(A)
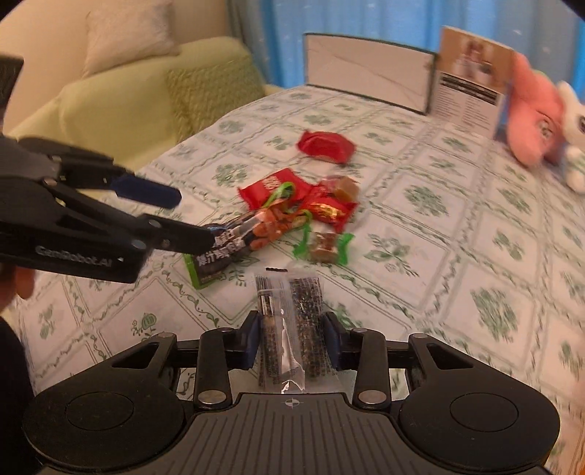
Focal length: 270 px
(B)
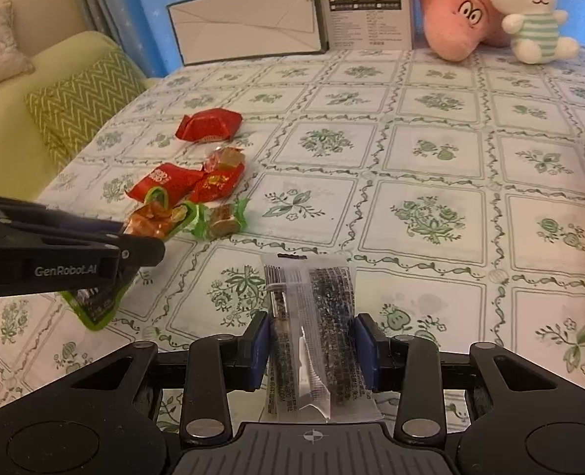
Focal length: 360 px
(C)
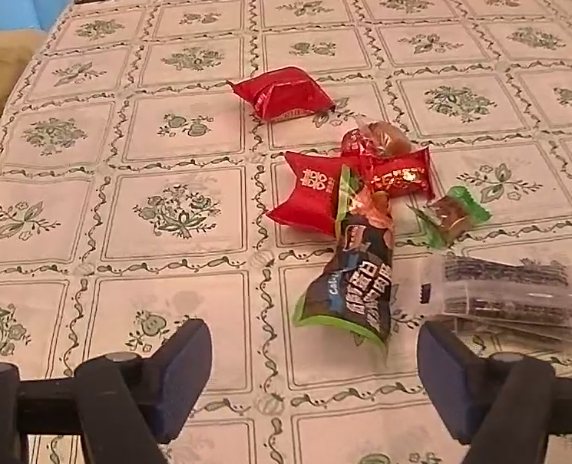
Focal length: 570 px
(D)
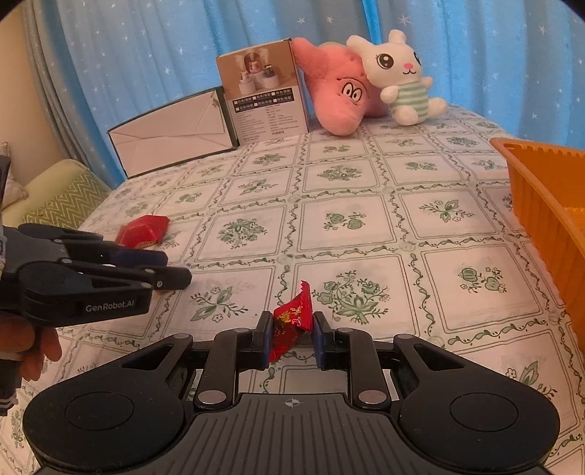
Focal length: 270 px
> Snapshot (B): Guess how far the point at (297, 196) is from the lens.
29.0 centimeters
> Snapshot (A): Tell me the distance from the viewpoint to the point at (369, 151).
32.1 centimeters
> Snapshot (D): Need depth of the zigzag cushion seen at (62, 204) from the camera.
85.0 centimeters
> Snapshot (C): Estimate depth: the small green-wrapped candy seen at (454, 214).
31.2 centimeters
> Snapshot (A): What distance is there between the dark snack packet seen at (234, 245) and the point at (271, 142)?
20.4 centimeters
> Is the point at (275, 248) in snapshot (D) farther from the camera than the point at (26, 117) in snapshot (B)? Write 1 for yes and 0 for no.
0
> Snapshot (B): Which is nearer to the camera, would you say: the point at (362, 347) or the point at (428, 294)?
the point at (362, 347)
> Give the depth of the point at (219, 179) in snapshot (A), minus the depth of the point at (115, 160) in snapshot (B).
-11.0 centimeters
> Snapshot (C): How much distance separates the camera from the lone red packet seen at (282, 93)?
38.8 centimeters
